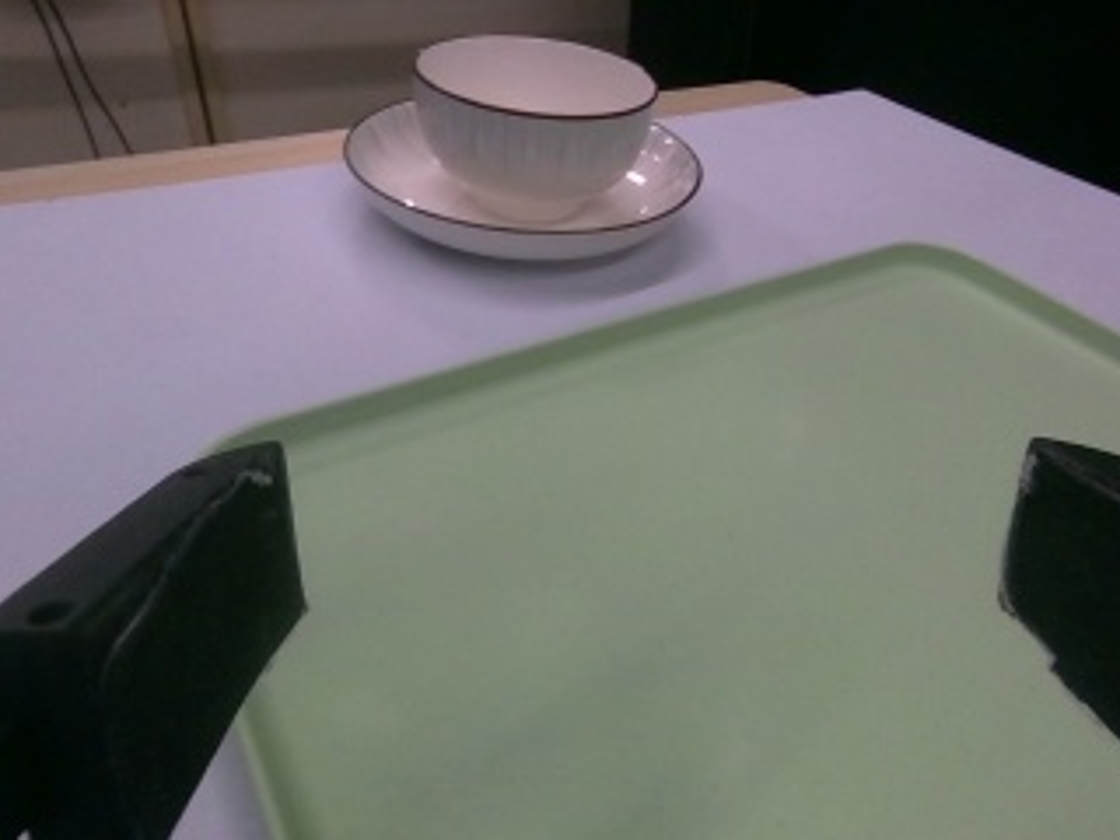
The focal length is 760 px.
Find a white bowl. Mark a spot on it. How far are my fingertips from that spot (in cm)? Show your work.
Where the fingertips would meet: at (635, 470), depth ≈ 11.4 cm
White bowl: at (491, 78), depth ≈ 39.1 cm
Ahead = object depth - fingertip depth = 39.1 - 11.4 = 27.7 cm
Right of the fingertips ≈ -5.0 cm
Down from the fingertips ≈ -18.4 cm
Total distance = √(ahead² + right² + down²) = √(27.7² + (-5.0)² + (-18.4)²) = 33.6 cm
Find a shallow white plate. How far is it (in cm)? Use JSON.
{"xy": [463, 225], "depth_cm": 32.3}
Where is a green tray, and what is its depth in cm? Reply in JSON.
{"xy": [656, 635], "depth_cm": 21.0}
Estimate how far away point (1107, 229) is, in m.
0.462
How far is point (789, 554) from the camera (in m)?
0.237
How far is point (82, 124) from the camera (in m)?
1.282
